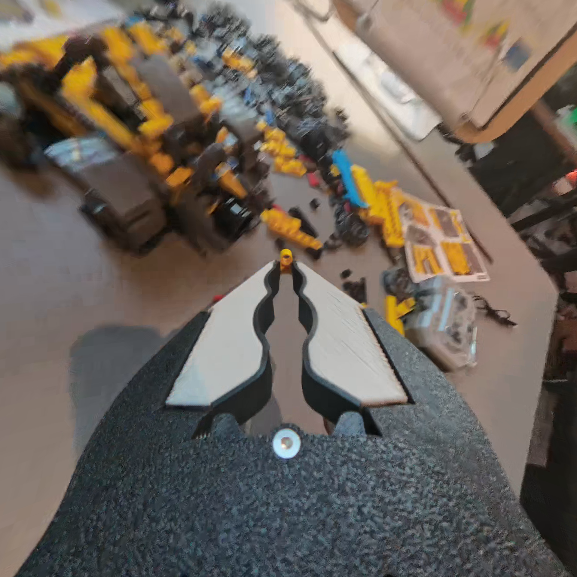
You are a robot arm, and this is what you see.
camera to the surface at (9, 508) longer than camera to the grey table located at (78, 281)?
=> No.
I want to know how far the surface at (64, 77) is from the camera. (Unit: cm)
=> 13.0
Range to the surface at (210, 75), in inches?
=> 10.3
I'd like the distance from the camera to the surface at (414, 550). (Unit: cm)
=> 3.8
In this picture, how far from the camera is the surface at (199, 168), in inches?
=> 5.6
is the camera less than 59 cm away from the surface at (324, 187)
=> Yes.
